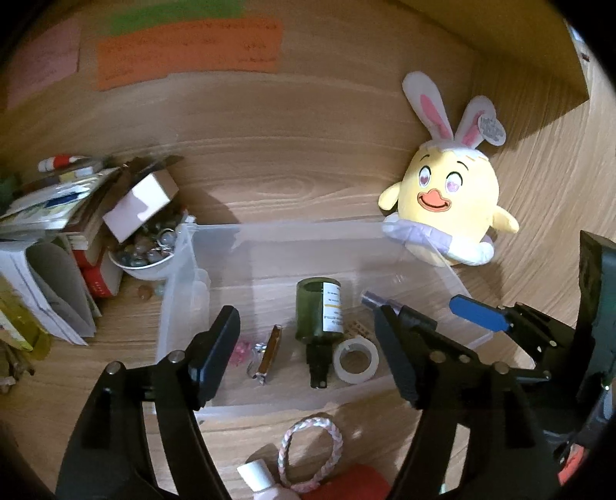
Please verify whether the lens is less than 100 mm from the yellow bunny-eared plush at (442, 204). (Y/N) N
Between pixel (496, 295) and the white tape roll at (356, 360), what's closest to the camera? the white tape roll at (356, 360)
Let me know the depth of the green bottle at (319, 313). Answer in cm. around 18.9 cm
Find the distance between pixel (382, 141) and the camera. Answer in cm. around 30.6 cm
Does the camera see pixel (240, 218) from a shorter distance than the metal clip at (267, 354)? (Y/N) N
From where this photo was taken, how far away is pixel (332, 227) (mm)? around 234 mm
